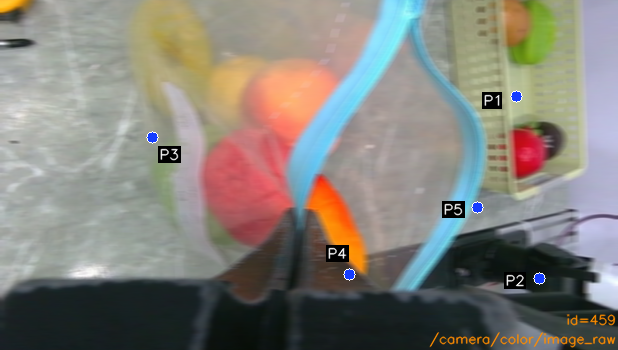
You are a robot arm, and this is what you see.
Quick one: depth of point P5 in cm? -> The estimated depth of point P5 from the camera is 57.0 centimetres.
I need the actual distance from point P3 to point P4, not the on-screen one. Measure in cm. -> Point P3 and point P4 sit about 28.7 centimetres from each other.
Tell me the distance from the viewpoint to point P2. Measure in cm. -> Point P2 appears at a camera distance of 48.3 centimetres.
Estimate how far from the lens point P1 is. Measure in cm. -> The depth of point P1 is 60.3 centimetres.
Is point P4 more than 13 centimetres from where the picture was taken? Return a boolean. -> False
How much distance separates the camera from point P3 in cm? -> In camera coordinates, point P3 has a depth of 32.4 centimetres.
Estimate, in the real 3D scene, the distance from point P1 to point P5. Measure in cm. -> The distance from point P1 to point P5 is 20.2 centimetres.
